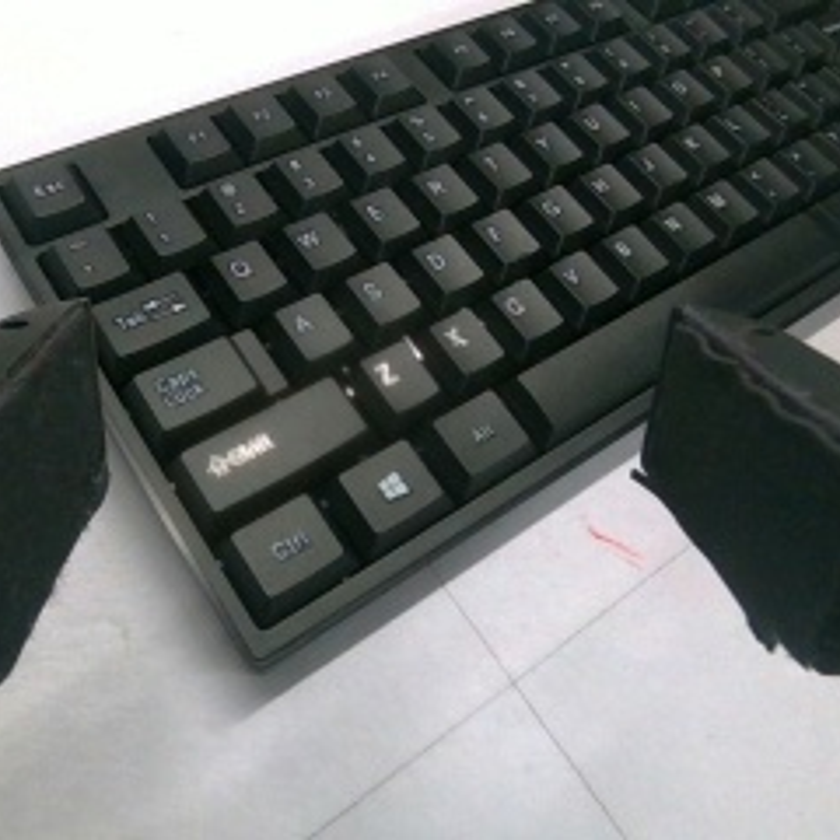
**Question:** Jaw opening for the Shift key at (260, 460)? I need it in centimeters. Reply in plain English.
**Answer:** The Shift key at (260, 460) measures 1.7 cm across.

